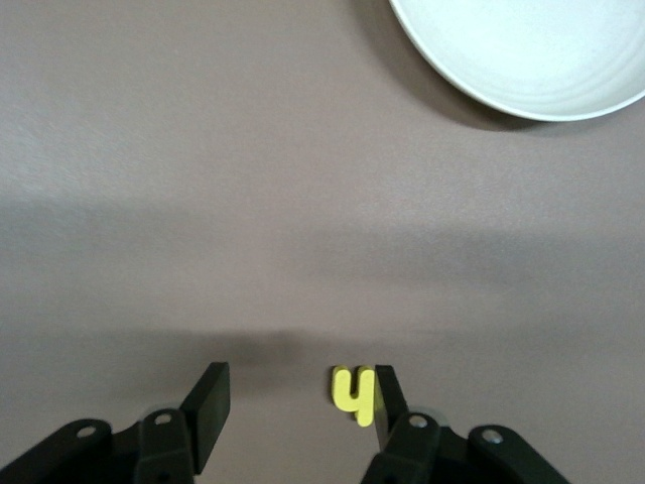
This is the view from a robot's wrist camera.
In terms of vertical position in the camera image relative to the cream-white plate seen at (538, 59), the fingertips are further down.
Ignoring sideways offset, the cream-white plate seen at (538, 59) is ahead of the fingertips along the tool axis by 7.4 centimetres.
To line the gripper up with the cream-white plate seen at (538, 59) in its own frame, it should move 13.3 centimetres right and 16.4 centimetres up.
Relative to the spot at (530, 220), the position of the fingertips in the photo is lower.
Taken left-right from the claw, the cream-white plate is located 13.3 centimetres right.
